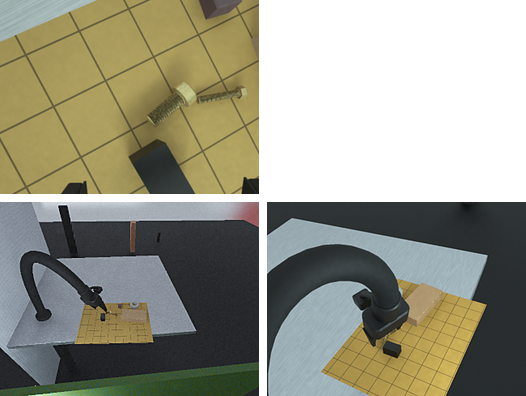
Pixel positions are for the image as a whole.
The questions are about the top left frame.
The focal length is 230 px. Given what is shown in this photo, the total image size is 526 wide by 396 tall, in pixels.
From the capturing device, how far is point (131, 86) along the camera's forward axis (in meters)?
0.176

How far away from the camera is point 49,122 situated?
0.550 ft

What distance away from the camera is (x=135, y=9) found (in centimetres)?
18.2

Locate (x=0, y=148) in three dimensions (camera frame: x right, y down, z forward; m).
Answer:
(-0.090, 0.036, 0.163)

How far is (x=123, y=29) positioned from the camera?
179 mm

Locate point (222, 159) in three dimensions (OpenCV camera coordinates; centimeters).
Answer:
(7.5, 5.1, 17.8)

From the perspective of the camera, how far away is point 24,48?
6.71 inches

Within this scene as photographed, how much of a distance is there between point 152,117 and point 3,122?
0.106m

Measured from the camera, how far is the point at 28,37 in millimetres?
171

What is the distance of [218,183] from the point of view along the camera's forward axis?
0.176 metres

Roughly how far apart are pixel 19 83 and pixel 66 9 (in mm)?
65

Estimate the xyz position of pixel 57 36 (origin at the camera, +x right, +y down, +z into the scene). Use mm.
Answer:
(-53, -45, 174)

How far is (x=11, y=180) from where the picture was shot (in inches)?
6.36

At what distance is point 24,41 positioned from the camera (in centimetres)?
17.1
